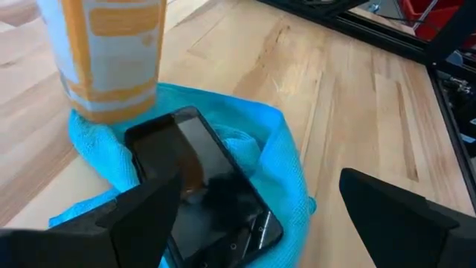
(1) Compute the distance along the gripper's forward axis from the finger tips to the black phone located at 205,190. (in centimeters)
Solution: Roughly 6.4 cm
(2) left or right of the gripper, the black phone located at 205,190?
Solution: Left
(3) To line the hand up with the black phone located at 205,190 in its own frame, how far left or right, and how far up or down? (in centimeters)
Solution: 3.7 cm to the left; 4.8 cm down
